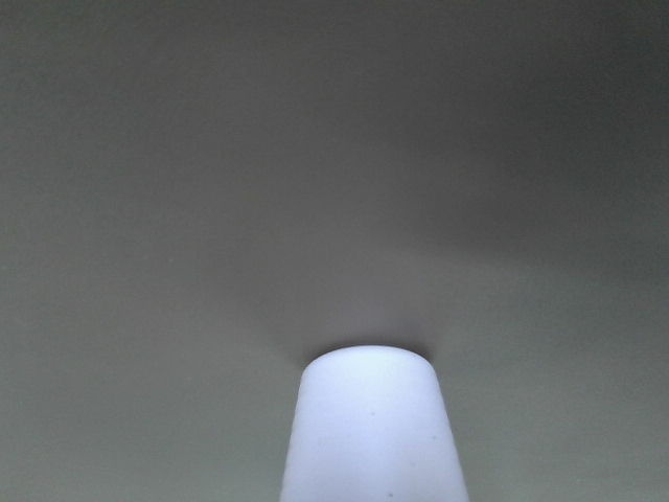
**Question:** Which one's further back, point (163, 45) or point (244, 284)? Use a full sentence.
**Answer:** When point (163, 45) and point (244, 284) are compared by camera distance, the farther is point (244, 284).

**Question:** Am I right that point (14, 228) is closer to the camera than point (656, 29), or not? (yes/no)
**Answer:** No.

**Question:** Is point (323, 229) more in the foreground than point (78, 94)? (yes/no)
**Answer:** No.

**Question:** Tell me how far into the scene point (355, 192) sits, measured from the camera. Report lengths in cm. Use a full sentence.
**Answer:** The distance between the camera and point (355, 192) comes out to 12.5cm.

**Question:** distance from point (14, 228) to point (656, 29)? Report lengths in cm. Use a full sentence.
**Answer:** The segment joining point (14, 228) and point (656, 29) has a length of 16.1cm.

